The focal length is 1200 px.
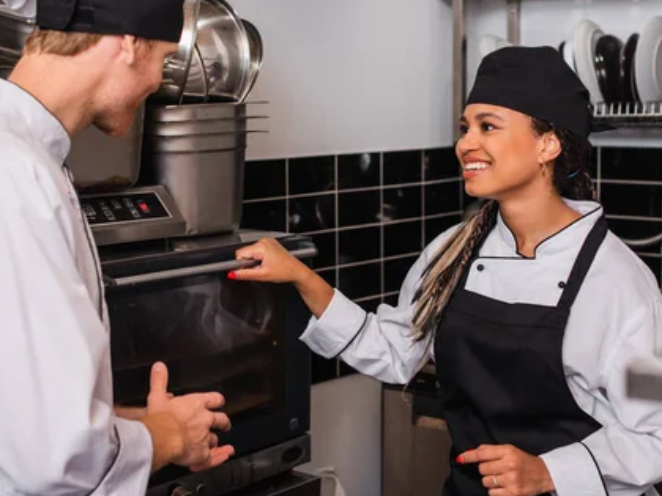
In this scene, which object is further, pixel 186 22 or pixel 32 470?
pixel 186 22

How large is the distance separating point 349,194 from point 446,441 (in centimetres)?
75

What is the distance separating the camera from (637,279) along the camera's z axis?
7.32 feet

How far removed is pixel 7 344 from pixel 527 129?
117cm

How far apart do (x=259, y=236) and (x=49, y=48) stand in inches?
35.8

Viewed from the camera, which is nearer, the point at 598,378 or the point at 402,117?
the point at 598,378

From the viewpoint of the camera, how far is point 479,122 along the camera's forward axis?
7.60 ft

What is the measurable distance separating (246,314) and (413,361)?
36cm

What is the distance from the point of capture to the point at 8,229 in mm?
1488

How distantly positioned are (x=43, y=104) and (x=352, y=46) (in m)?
1.91

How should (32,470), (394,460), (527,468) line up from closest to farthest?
1. (32,470)
2. (527,468)
3. (394,460)

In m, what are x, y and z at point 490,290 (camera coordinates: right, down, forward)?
(0.31, 0.08, 2.37)

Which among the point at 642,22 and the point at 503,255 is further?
the point at 642,22

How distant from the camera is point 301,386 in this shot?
2.56 m

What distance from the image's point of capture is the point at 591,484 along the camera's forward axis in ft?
7.00

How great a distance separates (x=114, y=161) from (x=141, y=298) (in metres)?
0.26

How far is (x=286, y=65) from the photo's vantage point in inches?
127

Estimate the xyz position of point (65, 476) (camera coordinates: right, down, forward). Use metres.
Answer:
(-0.33, 0.29, 1.51)

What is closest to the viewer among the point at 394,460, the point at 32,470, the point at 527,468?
the point at 32,470

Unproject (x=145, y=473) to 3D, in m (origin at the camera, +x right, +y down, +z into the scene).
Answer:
(-0.26, 0.31, 1.65)

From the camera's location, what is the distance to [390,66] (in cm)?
360

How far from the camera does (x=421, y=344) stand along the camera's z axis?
2480mm

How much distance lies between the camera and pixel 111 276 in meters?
2.11
